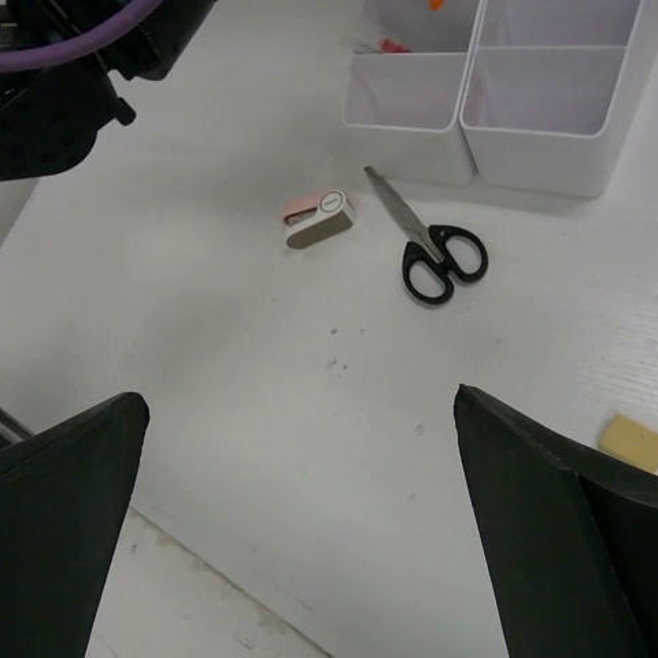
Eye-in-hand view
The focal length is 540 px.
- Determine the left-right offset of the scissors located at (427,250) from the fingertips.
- 92mm right
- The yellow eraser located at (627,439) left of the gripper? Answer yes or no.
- No
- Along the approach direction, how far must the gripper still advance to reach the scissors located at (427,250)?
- 241mm
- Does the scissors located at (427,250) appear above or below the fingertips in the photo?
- Above
